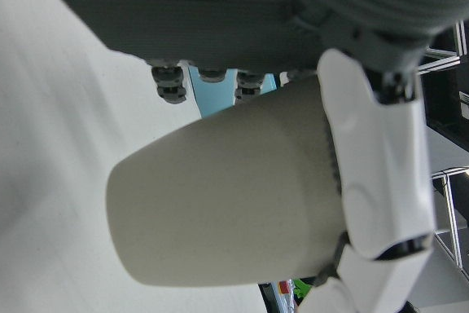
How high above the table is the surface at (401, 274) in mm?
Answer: It's 162 mm up.
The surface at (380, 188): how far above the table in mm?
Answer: It's 161 mm up.
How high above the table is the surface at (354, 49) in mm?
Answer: Its height is 163 mm.
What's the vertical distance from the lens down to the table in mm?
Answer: It's 150 mm up.
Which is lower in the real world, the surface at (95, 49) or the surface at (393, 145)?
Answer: It's the surface at (95, 49).
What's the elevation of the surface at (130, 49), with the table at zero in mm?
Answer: It's 115 mm up.
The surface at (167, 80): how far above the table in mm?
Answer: It's 98 mm up.
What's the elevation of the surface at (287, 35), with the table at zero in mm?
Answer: Its height is 151 mm.
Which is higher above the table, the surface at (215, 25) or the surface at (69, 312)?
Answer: It's the surface at (215, 25).
